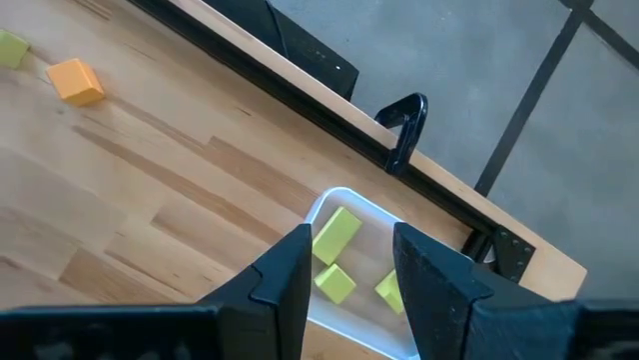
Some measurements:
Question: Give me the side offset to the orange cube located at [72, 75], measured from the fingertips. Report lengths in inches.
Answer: Should be 9.6 inches left.

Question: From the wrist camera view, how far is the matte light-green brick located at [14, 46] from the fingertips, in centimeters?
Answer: Approximately 39.5 centimeters.

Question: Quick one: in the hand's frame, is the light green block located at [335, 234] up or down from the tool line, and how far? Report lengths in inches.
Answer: The gripper should go 5.0 inches down.

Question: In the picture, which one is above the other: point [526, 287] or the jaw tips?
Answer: In the picture, the jaw tips are above point [526, 287].

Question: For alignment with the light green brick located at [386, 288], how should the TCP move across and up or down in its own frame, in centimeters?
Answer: You'd move 6.2 centimeters right and 19.7 centimeters down.

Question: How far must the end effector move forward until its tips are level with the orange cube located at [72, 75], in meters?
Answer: Estimated 0.214 meters.

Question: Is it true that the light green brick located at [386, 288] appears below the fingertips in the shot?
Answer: Yes.

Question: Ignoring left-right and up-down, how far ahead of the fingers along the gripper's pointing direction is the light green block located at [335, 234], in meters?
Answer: Approximately 0.223 meters.

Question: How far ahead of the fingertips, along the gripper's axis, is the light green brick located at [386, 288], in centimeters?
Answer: I'd say 21.7 centimeters.

